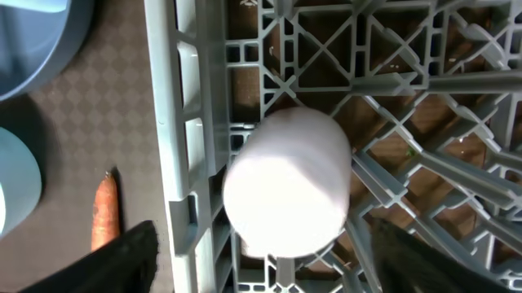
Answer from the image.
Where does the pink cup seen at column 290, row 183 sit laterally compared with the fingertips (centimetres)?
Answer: For the pink cup seen at column 290, row 183: 1.3 cm right.
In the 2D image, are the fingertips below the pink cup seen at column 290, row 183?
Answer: Yes.
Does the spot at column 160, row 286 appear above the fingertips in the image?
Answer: No.
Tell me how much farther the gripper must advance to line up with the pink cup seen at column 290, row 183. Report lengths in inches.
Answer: The pink cup seen at column 290, row 183 is 0.9 in ahead.
